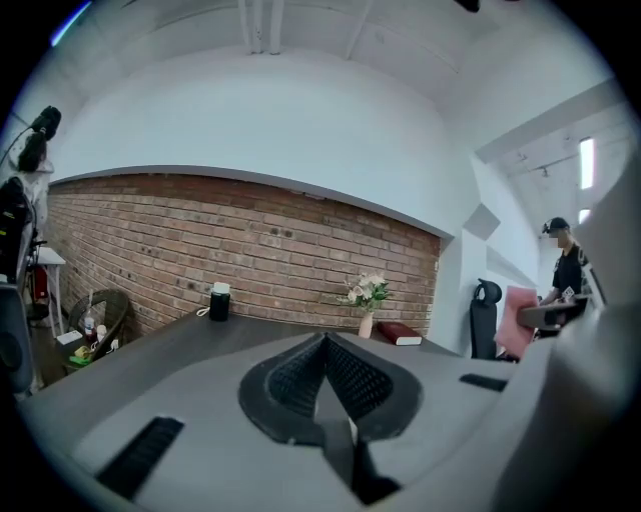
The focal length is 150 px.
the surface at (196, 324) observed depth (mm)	446
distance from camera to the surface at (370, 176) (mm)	713
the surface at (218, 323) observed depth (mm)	515
